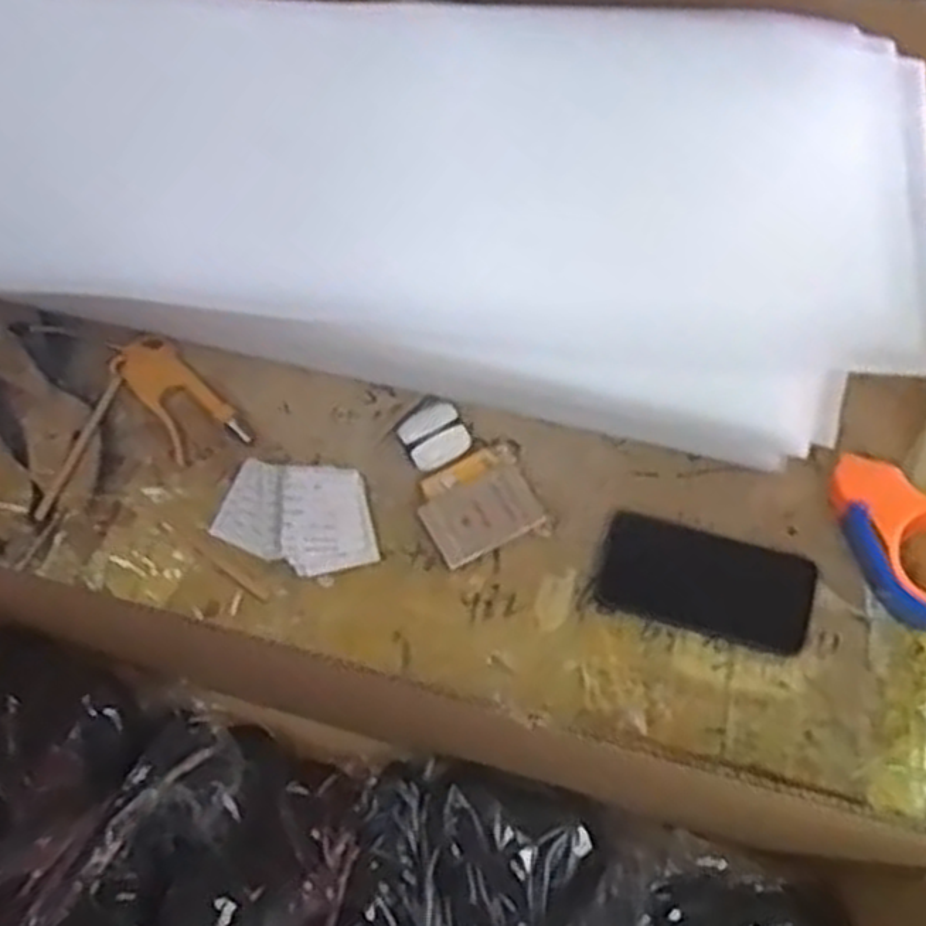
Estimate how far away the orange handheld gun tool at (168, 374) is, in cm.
88.0
